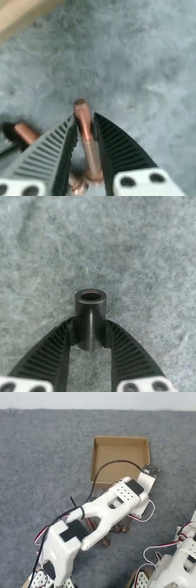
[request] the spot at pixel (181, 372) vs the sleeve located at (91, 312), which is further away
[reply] spot at pixel (181, 372)
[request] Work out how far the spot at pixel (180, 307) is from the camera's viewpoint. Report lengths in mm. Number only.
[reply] 136
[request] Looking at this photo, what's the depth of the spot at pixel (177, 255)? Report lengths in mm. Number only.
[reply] 132
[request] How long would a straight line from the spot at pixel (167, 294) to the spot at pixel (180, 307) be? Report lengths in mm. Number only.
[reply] 14
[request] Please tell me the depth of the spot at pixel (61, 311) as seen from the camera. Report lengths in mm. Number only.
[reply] 132
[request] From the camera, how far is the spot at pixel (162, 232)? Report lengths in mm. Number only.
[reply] 130
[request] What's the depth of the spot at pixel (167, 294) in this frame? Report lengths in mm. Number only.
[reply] 135
